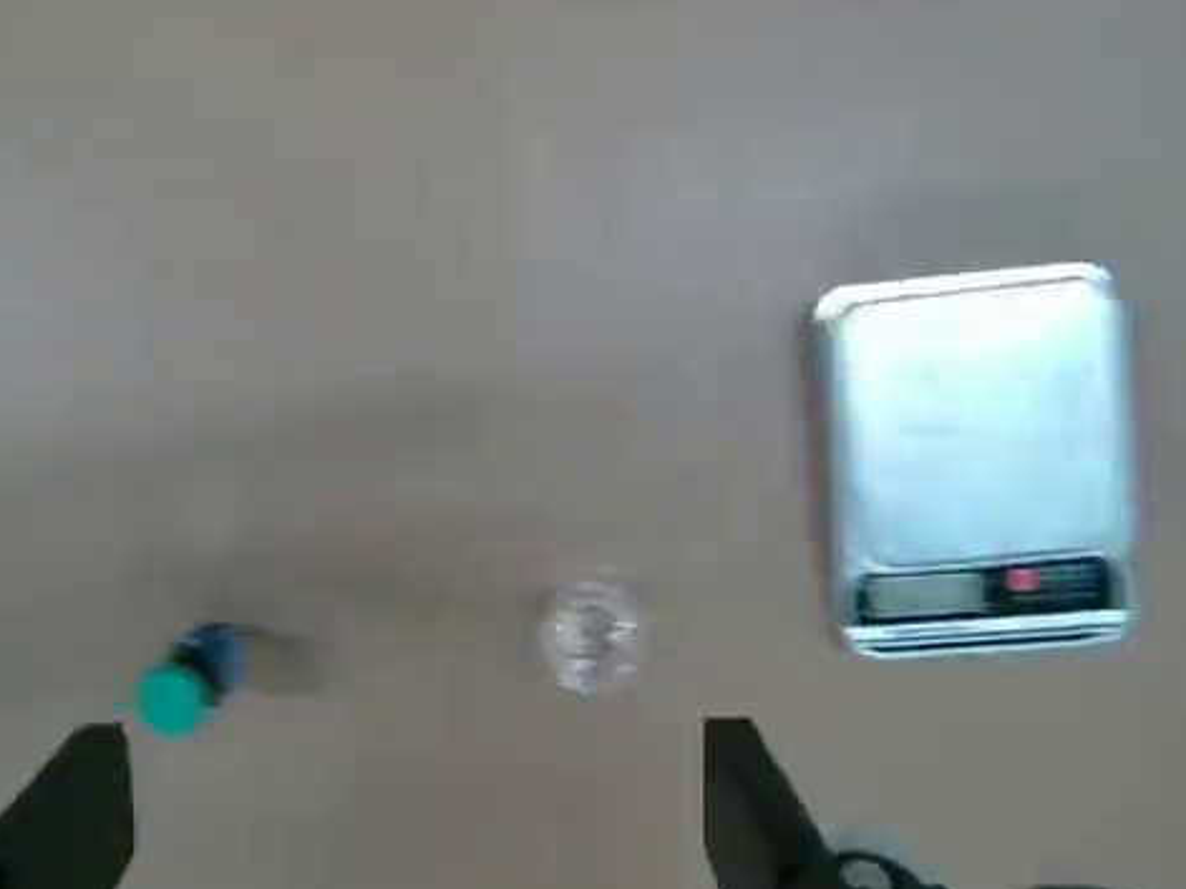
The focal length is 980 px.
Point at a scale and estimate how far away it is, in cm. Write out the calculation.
Pixel: (975, 391)
Edges: (967, 276), (993, 650)
Size in the image = sqrt((993 - 967)^2 + (650 - 276)^2) = 375 px
True size: about 20.5 cm
Distance = focal length * true size / size in the image = 980 * 20.5 / 375 = 53.6 cm
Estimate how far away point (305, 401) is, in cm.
56.3
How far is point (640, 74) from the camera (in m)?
0.529
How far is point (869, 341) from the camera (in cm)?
50.3
